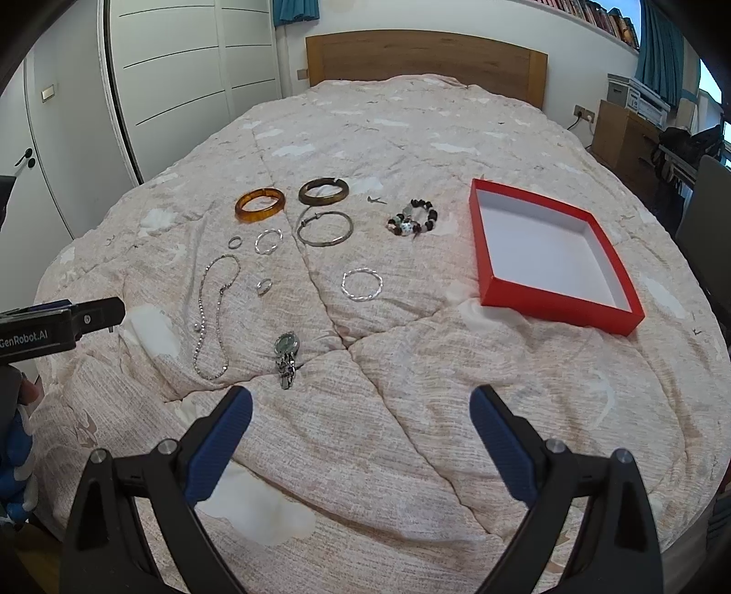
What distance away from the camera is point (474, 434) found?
16.4 cm

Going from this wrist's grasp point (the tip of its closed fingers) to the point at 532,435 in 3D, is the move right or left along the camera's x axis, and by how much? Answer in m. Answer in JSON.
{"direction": "right", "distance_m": 0.051}

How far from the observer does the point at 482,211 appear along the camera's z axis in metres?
0.35

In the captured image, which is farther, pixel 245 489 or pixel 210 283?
pixel 210 283

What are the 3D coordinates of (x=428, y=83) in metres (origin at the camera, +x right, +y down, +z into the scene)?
(0.345, -1.157, 1.077)

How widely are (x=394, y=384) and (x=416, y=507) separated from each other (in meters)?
0.09

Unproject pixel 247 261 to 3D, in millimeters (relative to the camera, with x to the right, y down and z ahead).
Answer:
(-136, -56, 314)

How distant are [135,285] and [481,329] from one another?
423mm

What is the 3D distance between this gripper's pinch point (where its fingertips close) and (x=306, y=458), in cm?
8.1

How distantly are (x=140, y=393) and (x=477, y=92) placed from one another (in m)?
1.65

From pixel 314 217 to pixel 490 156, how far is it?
46.3 cm

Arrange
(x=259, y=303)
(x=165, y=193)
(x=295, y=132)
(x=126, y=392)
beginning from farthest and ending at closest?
1. (x=295, y=132)
2. (x=165, y=193)
3. (x=259, y=303)
4. (x=126, y=392)

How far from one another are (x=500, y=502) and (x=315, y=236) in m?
0.32

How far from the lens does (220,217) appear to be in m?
0.37

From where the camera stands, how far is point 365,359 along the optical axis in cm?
21.6

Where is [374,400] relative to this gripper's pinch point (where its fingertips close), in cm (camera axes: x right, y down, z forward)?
(0.8, 2.8, 6.0)

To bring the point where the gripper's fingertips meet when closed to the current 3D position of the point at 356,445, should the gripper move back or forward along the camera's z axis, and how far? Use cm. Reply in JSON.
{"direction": "forward", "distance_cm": 4.0}

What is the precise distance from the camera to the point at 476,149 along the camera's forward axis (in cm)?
55.6

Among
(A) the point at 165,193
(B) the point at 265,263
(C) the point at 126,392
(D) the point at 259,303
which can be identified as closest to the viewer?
(C) the point at 126,392

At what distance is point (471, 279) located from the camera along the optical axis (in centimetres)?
26.4

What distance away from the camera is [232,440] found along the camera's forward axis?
0.279ft

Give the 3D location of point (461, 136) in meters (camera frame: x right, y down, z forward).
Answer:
(0.278, -0.475, 0.637)

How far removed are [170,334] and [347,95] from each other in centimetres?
134.5

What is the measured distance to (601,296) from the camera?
249 mm

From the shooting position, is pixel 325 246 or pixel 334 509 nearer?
pixel 334 509

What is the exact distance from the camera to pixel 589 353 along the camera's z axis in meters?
0.19

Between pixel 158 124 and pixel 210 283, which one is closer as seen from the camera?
pixel 210 283
